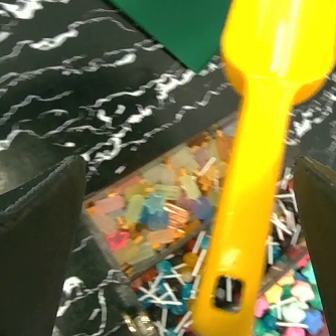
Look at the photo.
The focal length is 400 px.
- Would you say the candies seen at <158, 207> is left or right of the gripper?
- left
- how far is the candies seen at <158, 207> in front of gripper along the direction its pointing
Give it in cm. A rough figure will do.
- 10 centimetres
